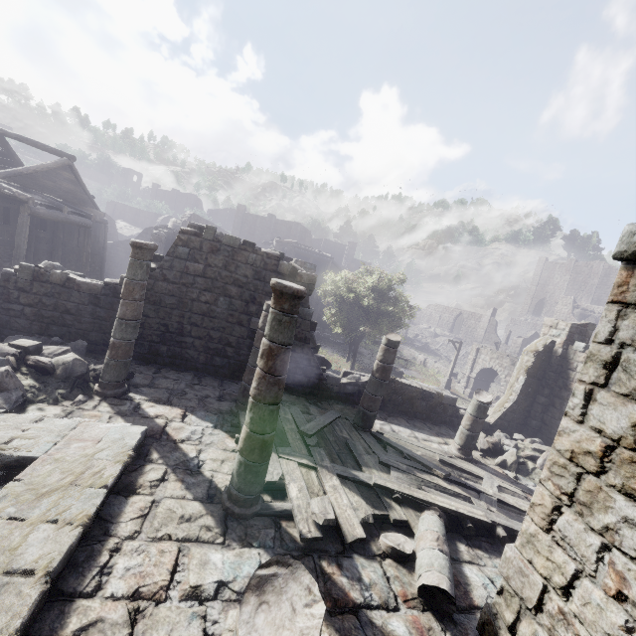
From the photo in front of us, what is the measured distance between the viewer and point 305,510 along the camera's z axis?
18.6 ft

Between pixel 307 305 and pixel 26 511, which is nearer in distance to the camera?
pixel 26 511

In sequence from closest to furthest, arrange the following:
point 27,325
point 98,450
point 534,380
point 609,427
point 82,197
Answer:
point 609,427
point 98,450
point 27,325
point 534,380
point 82,197

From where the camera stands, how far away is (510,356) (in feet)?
88.3

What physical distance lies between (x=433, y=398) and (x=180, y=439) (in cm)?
972

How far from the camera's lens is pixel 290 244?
37000 mm

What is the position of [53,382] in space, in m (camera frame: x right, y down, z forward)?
(-6.27, 1.52, 7.53)

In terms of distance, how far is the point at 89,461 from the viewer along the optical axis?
5117mm

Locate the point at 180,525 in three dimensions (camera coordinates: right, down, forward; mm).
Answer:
(-2105, 3169, 4863)

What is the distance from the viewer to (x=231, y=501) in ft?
17.6

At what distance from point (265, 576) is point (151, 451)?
5.20 metres

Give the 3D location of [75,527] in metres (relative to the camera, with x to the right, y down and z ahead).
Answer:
(-3.03, 2.61, 3.97)

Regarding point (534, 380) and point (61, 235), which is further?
point (61, 235)

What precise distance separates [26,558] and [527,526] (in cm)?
531

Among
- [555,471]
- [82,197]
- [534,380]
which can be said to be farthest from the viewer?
[82,197]

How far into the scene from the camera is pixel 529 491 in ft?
31.1

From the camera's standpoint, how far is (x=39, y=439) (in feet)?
17.7

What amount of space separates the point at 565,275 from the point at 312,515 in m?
71.6

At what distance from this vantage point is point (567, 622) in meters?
2.59

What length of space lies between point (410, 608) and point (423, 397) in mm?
8780

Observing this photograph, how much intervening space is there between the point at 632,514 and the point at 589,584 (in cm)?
70

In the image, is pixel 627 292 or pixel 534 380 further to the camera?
pixel 534 380

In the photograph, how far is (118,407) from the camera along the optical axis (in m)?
7.62
